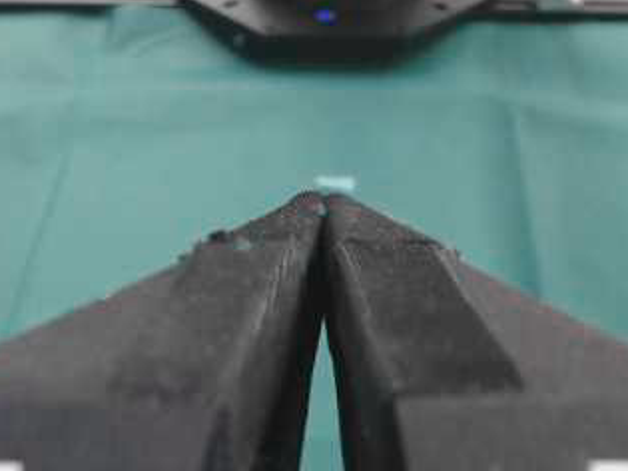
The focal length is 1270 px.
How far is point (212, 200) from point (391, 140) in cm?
10.2

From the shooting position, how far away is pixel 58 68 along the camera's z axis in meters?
0.683

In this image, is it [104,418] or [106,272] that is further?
[106,272]

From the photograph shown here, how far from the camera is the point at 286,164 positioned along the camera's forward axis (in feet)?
2.044

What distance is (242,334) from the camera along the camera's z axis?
78 millimetres

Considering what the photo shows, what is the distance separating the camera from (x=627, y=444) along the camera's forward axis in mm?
61

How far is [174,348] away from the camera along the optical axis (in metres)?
0.074

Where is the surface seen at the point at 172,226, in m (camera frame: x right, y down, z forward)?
(-0.065, -0.004, 0.583)

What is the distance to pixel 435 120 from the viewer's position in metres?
0.656

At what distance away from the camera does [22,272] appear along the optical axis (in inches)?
21.72

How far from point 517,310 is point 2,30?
0.666 meters

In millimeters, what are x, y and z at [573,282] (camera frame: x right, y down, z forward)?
(114, 20, 558)

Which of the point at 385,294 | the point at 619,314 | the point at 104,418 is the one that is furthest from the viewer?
the point at 619,314

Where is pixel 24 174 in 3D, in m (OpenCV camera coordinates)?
(-0.139, -0.029, 0.609)

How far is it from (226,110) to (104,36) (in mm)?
99

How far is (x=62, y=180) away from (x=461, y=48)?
0.796 feet

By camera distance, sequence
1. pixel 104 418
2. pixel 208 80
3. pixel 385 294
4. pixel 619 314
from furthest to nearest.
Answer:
pixel 208 80
pixel 619 314
pixel 385 294
pixel 104 418

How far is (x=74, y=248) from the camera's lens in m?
0.568

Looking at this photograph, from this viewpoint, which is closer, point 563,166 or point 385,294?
point 385,294

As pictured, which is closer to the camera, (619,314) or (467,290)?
(467,290)

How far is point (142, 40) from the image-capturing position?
2.318 feet

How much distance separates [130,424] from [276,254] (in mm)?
38
